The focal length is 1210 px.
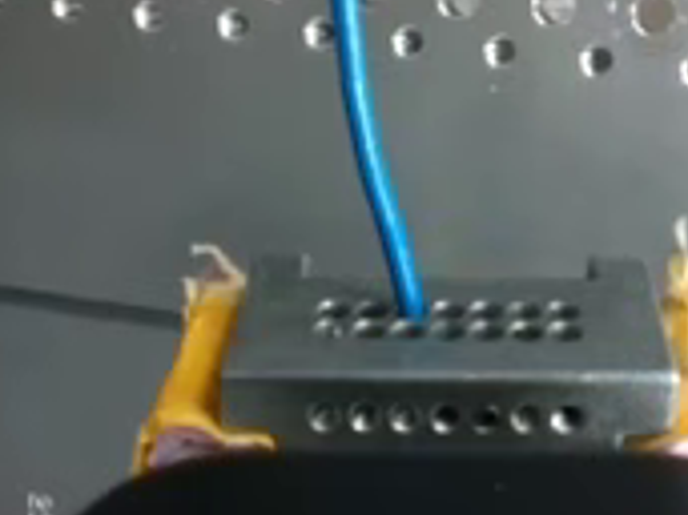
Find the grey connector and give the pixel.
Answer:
(440,360)

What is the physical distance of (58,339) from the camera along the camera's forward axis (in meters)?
0.30

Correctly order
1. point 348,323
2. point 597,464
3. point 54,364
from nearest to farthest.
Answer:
point 597,464, point 348,323, point 54,364

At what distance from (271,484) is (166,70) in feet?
0.66

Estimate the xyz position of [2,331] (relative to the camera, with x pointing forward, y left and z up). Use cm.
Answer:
(30.7, 8.4, -1.8)

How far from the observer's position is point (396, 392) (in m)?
0.11

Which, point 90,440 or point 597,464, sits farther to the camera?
point 90,440

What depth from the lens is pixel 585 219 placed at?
24.9cm

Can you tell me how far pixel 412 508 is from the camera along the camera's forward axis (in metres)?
0.08

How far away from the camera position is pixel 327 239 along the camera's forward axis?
271 mm

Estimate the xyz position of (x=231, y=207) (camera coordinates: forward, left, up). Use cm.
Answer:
(27.8, 2.5, 1.1)

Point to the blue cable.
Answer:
(348, 42)

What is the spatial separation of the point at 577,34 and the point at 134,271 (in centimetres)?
11.8

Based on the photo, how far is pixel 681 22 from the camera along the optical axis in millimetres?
234

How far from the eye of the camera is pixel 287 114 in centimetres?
26.8

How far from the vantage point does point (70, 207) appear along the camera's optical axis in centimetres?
29.2

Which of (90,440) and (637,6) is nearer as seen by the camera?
(637,6)

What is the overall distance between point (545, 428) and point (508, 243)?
0.15m
